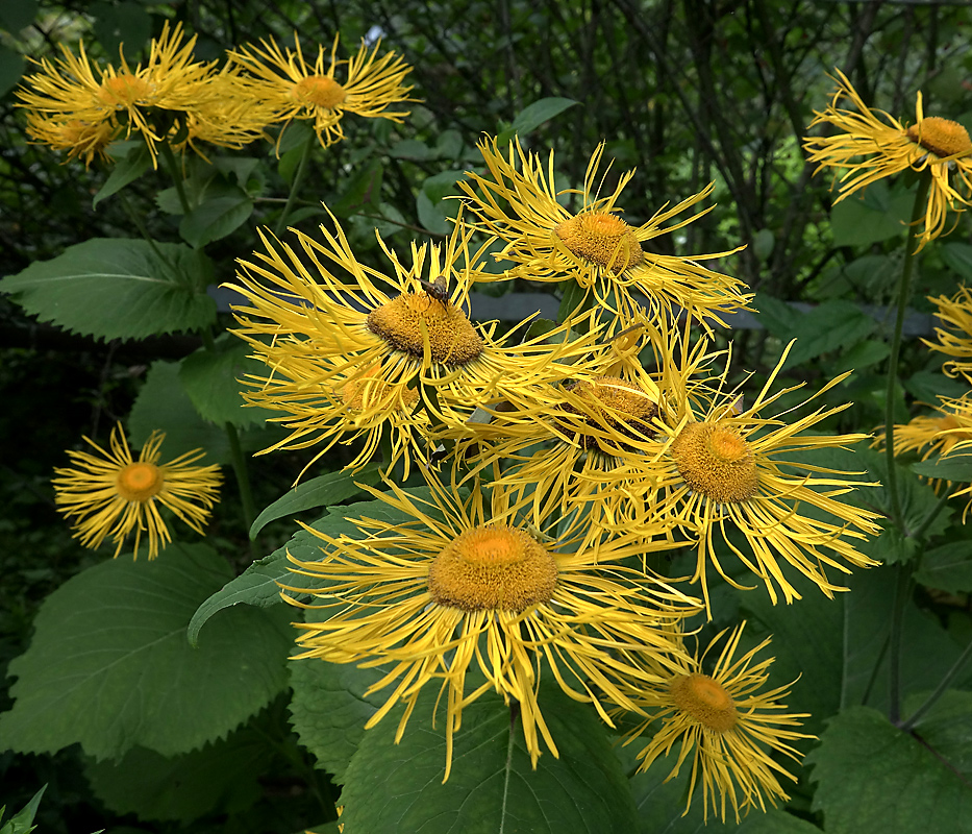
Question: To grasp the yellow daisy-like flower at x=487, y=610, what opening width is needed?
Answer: I'd say 7.9cm.

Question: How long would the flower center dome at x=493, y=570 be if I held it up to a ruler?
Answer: Roughly 2.5cm.

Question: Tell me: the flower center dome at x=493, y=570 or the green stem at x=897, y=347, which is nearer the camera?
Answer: The flower center dome.

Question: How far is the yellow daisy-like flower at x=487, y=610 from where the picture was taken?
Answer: About 21.2cm.

